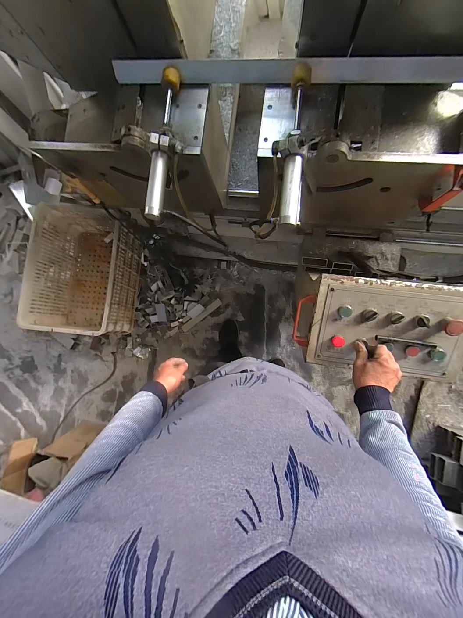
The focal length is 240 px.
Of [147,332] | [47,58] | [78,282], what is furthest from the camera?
[147,332]

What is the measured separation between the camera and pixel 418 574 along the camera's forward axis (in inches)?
6.09

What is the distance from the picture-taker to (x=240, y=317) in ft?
4.425

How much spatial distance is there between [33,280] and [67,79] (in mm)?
679

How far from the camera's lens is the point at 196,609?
0.123 metres

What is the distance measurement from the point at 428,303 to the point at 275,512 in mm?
567

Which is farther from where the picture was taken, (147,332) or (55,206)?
(147,332)

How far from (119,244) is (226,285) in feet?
1.931

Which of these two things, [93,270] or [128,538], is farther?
[93,270]

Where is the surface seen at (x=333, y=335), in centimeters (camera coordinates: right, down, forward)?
(24.5, 6.5, 59.1)

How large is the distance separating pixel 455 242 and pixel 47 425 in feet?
7.165

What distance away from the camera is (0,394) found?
1.465 m

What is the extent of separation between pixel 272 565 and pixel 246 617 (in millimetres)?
24

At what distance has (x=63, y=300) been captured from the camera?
1.121 m

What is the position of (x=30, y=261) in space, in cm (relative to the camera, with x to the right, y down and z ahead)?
(-77.7, -18.2, 94.7)

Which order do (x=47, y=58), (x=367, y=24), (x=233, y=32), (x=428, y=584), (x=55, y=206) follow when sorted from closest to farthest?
(x=428, y=584) < (x=367, y=24) < (x=47, y=58) < (x=233, y=32) < (x=55, y=206)

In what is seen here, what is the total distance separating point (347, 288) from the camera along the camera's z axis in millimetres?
557

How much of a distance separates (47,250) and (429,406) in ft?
6.225

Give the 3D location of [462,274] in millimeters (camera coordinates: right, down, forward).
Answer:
(1006, -148, 1065)

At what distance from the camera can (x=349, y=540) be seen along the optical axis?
0.156m

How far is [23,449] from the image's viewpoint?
3.845 ft

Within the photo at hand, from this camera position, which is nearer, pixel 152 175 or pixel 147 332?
pixel 152 175

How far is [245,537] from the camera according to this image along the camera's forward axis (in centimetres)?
15.0
